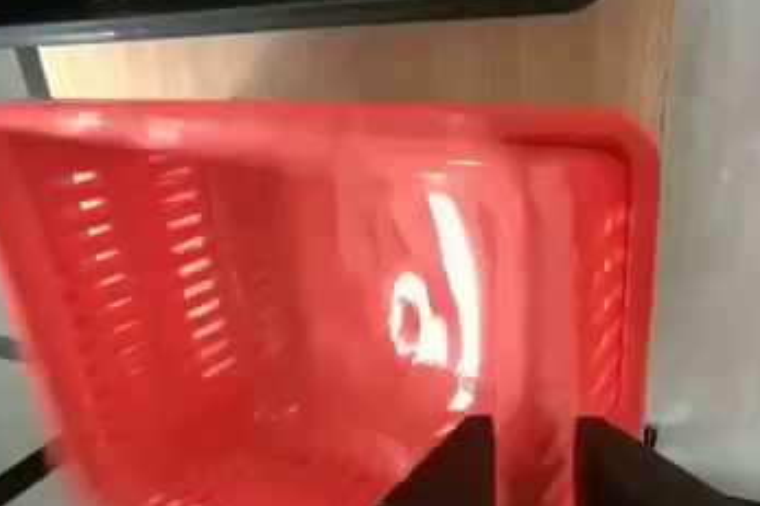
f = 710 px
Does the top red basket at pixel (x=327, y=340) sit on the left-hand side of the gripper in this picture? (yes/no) yes
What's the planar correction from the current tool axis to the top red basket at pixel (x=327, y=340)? It's 2.3in left and 1.2in down in the gripper's frame.
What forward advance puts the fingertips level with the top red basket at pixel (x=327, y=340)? Looks like 4.9in.
